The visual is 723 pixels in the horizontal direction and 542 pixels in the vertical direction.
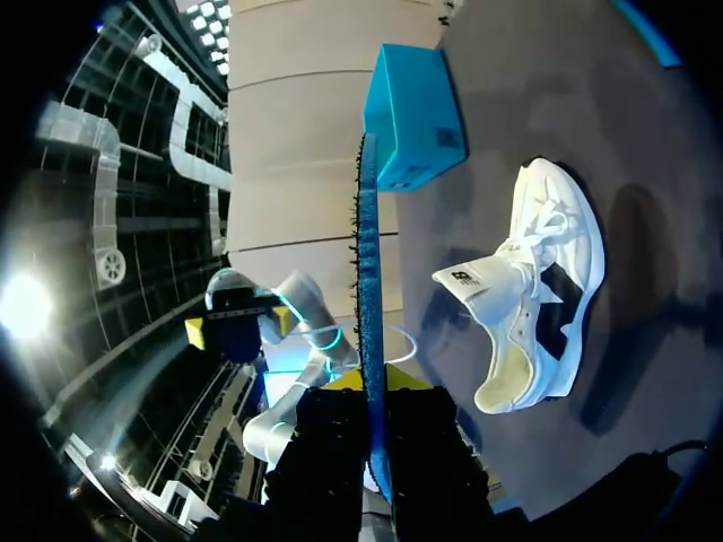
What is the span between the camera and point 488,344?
0.406 meters

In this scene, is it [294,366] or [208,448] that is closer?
[294,366]

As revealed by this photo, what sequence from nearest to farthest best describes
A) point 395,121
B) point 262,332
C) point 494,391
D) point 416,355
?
1. point 494,391
2. point 262,332
3. point 395,121
4. point 416,355

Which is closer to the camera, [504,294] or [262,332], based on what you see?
[504,294]

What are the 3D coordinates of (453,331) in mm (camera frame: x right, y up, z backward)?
(189, -134, -559)

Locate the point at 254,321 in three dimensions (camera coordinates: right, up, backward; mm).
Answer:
(-174, -62, -303)

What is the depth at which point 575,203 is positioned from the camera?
0.525 feet

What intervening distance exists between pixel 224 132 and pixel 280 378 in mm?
5977

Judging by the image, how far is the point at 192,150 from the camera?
3396 mm

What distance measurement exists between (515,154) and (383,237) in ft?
4.954

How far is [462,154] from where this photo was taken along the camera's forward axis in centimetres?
39.2

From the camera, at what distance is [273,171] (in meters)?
1.658

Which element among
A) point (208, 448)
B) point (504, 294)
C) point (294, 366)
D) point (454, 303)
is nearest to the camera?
point (504, 294)

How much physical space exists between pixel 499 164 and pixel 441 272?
0.819 feet

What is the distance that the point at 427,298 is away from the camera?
730 mm

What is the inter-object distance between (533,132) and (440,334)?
1.840 feet

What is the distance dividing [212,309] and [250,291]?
6.6 cm

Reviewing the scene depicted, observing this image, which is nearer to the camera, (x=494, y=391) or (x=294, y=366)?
(x=494, y=391)

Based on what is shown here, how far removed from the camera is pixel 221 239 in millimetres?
5218

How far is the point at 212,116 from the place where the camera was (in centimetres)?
362.3

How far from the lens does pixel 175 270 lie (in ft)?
11.880

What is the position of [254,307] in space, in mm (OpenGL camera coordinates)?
(-171, -42, -299)

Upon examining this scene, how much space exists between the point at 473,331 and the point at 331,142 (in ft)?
5.774
